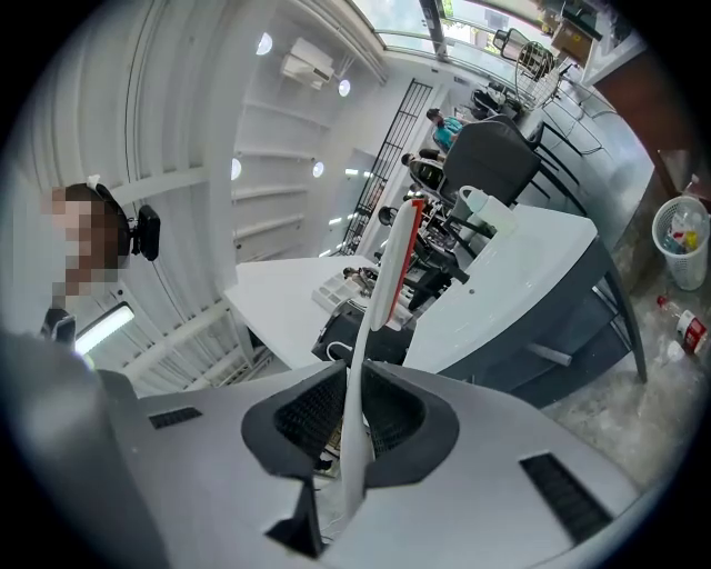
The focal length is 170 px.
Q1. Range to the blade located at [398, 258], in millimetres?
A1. approximately 121 mm

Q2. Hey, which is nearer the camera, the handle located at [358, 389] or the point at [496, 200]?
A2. the handle located at [358, 389]

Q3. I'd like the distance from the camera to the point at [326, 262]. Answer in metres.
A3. approximately 4.443 m

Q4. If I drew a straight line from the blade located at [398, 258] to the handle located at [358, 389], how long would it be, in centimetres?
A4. approximately 9.5 cm

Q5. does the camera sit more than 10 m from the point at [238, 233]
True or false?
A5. false

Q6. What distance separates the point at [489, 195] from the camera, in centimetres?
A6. approximately 71.6 cm

